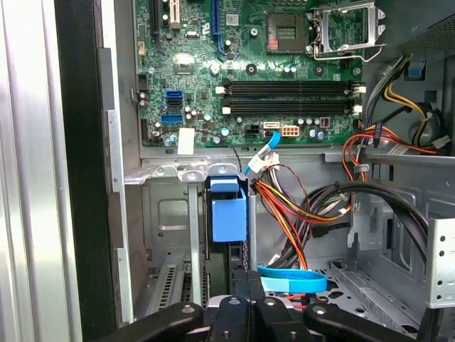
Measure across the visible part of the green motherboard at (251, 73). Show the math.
Real size ~ 24.2 cm
Edges: (138, 73), (360, 73)
Apparent size = 360 - 138 = 222 px
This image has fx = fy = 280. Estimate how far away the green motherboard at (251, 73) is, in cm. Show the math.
Distance = focal length * real size / apparent size = 280 * 24.2 / 222 = 30.5 cm
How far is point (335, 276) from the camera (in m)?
0.322
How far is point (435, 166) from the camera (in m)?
0.218
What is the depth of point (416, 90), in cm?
33.0
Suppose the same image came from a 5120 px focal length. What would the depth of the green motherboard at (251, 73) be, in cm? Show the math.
Distance = focal length * real size / apparent size = 5120 * 24.2 / 222 = 558.1 cm
